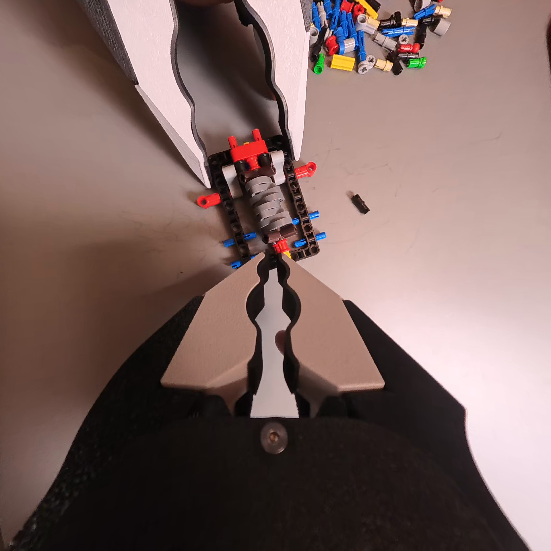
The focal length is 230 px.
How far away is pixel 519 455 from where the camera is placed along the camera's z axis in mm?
185

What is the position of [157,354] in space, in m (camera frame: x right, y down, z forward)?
(-0.036, 0.025, 0.072)

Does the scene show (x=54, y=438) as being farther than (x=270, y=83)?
Yes

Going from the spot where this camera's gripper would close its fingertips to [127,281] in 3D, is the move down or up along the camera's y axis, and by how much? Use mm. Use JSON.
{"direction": "down", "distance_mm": 19}

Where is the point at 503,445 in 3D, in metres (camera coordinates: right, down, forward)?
(0.182, 0.136, 0.184)

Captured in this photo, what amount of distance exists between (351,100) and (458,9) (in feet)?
0.365

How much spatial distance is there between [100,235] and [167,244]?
4.7 cm

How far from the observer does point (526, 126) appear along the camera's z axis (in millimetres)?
182

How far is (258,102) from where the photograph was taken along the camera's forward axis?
0.172 m

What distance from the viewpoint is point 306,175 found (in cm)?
16.9

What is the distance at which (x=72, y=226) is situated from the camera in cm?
16.6

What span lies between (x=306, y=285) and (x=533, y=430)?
9.49 inches

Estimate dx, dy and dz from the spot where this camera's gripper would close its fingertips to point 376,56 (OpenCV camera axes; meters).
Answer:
(0.076, -0.152, 0.023)

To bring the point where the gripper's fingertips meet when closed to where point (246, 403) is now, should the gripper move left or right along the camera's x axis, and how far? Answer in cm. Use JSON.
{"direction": "left", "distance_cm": 2.1}

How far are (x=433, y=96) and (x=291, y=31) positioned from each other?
0.132m

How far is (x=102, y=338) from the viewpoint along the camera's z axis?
16.8cm

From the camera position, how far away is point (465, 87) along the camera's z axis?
0.179 m

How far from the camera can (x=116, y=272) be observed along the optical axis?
168 mm

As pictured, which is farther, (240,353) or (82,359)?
(82,359)

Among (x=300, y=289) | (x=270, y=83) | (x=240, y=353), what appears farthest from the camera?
(x=270, y=83)

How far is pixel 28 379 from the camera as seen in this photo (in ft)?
0.543

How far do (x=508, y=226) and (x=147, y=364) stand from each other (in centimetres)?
25.8

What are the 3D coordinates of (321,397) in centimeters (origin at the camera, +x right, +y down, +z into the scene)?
(1.4, 3.7, 6.9)

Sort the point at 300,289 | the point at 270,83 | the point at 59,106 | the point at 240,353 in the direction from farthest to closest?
the point at 59,106, the point at 270,83, the point at 300,289, the point at 240,353

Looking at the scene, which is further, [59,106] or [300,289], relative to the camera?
[59,106]

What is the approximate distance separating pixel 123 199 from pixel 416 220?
8.68 inches

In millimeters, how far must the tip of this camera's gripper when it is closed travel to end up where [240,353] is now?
90
